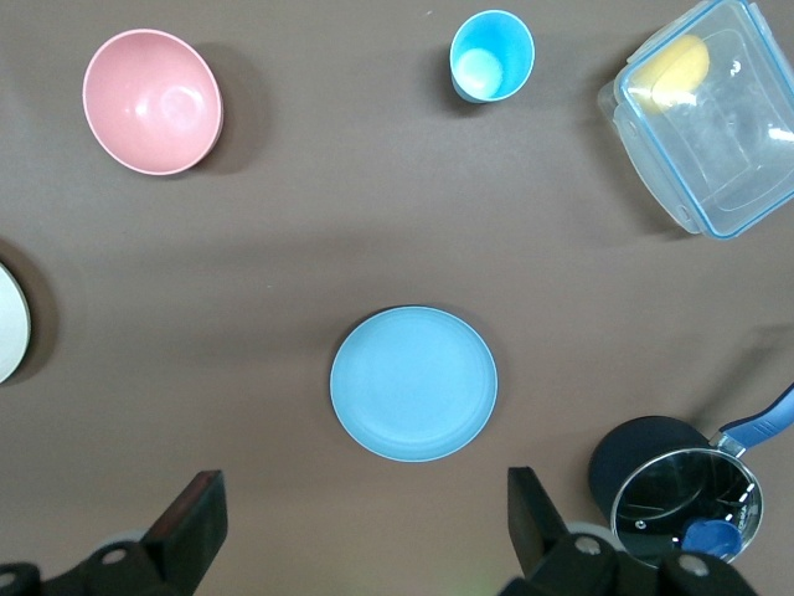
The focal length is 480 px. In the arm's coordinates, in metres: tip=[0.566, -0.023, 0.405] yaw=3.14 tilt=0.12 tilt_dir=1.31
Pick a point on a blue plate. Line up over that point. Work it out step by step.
Blue plate: pixel (414, 371)
Spot straight below the gripper: (397, 271)
Error right in the image ≈ 0.019 m
Error up in the image ≈ -0.123 m
Image right, in the arm's axes = (cos(yaw), sin(yaw)) = (cos(3.14), sin(3.14)) = (-1.000, 0.002)
Image up, in the arm's axes = (-sin(yaw), cos(yaw)) = (-0.002, -1.000)
Move = error right * image right + error up * image up = 0.019 * (-1.000, 0.002) + (-0.123) * (-0.002, -1.000) = (-0.019, 0.123) m
Target = tip + move = (0.566, -0.023) + (-0.019, 0.123) = (0.547, 0.100) m
Distance to move = sqrt((-0.019)^2 + 0.123^2) = 0.124 m
Lined up before moving (within 0.02 m)? 0.124 >= 0.02, so no
